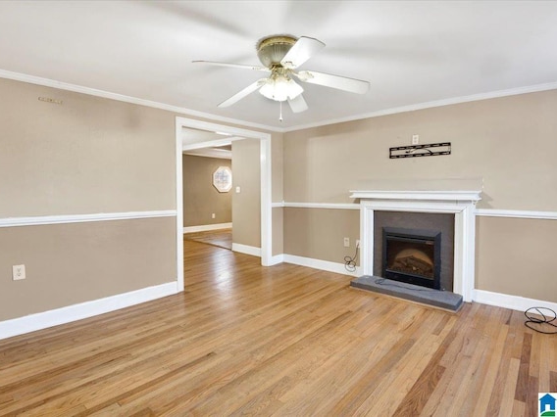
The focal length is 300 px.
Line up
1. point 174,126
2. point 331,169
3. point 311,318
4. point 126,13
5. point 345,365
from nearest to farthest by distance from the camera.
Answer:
point 126,13
point 345,365
point 311,318
point 174,126
point 331,169

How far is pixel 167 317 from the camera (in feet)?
10.1

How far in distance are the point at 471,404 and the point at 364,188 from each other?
2.83 m

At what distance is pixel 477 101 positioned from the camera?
10.7ft

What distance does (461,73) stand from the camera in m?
2.65

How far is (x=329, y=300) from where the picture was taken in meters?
3.47

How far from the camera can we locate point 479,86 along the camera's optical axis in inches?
117

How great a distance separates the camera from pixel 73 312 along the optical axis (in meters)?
3.04

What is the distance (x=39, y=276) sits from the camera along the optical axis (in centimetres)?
288

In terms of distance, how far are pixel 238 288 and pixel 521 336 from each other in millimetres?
2955

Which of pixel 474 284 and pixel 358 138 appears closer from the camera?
pixel 474 284

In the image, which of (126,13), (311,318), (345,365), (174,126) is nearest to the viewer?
(126,13)

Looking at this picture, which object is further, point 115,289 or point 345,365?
point 115,289

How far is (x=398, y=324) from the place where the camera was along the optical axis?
9.25 feet

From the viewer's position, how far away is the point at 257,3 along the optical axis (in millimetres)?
1663

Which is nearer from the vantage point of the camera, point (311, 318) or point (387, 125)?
point (311, 318)

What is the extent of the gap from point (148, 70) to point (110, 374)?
2383 millimetres

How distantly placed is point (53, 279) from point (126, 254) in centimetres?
68

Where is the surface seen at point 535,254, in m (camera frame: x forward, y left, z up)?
(2.99, -2.61, -0.47)

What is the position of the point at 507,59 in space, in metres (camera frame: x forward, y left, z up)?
(2.33, -1.80, 1.17)

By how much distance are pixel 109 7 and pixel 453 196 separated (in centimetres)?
338

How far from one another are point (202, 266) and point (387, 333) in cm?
330

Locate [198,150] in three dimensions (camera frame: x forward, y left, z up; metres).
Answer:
(8.44, 2.19, 1.61)
